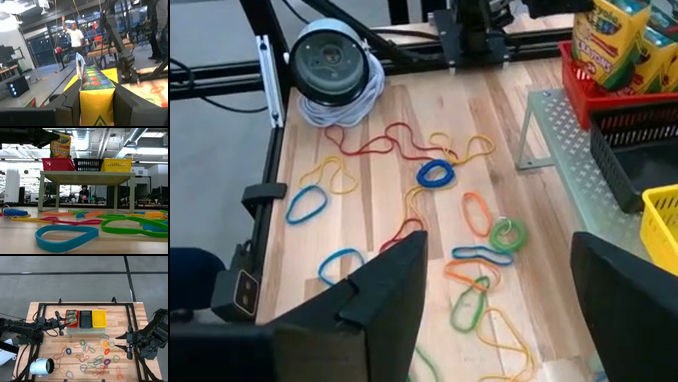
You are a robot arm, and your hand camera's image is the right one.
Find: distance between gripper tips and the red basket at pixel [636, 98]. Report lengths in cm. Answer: 35.5
